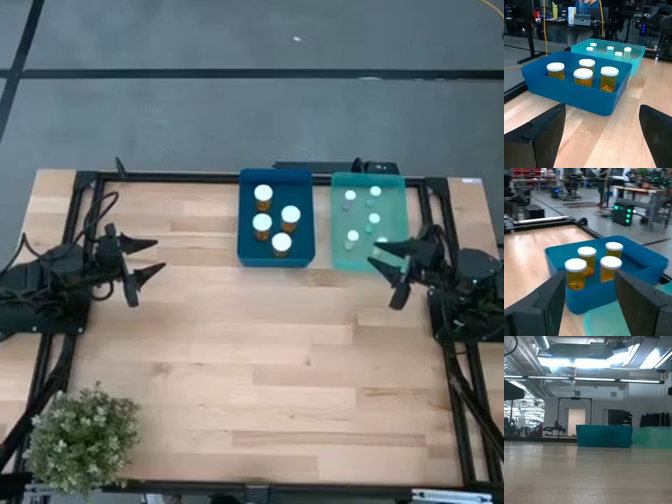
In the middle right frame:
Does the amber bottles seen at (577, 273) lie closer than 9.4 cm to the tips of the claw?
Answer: No
